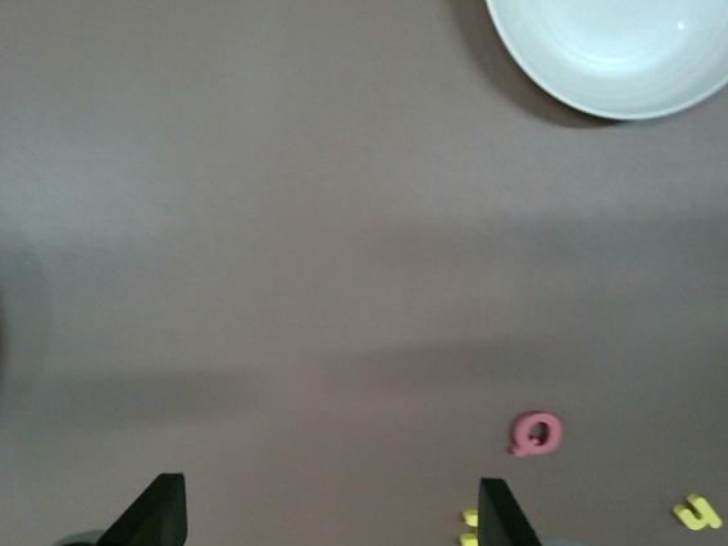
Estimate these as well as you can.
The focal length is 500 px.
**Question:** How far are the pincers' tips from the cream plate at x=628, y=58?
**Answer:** Measured from the fingertips, the cream plate at x=628, y=58 is 329 millimeters away.

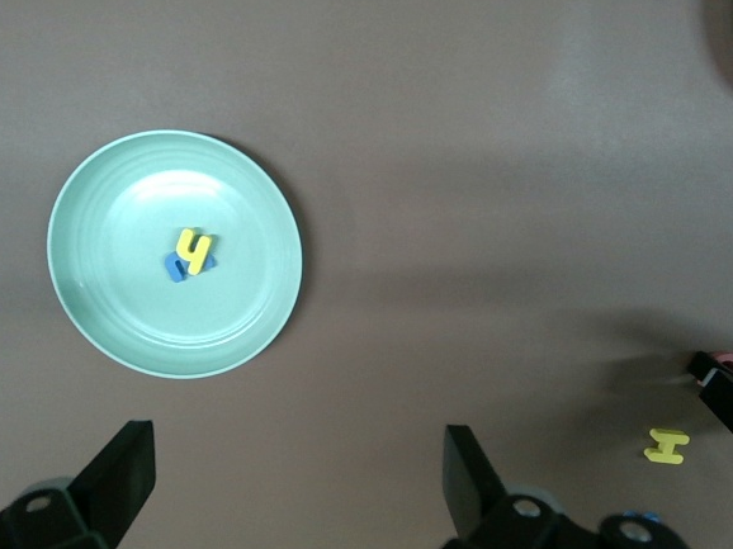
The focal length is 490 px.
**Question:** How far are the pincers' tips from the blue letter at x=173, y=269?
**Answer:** Measured from the fingertips, the blue letter at x=173, y=269 is 268 millimeters away.

